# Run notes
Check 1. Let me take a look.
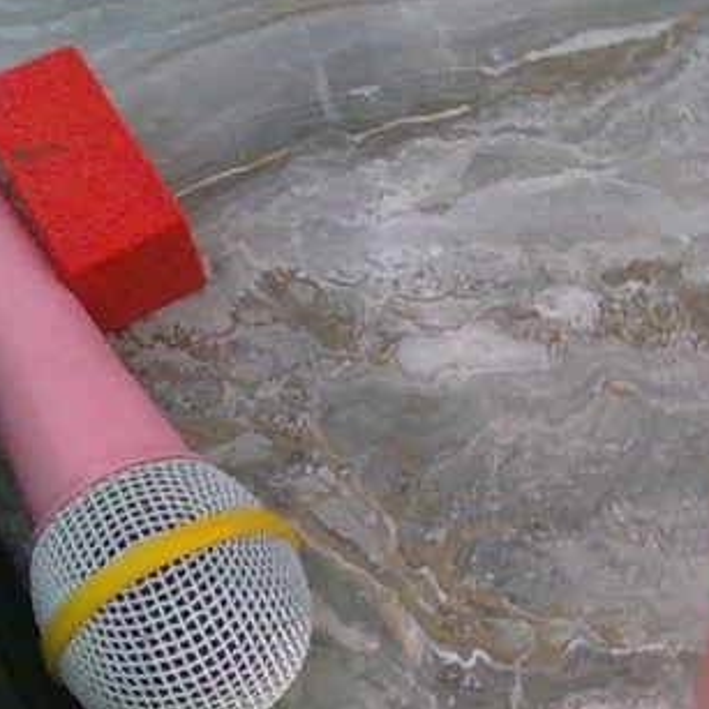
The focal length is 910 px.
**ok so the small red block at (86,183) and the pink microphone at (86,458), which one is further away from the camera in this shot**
The small red block.

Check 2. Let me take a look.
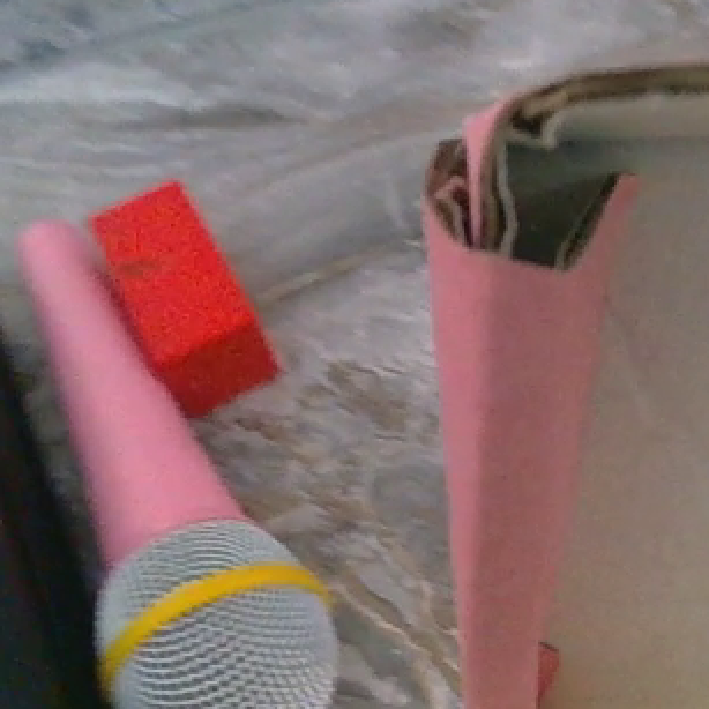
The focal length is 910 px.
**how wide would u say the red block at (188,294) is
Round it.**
Around 3 centimeters.

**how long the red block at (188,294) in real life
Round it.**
Around 7 centimeters.

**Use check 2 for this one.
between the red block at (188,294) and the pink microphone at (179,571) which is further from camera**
The red block.

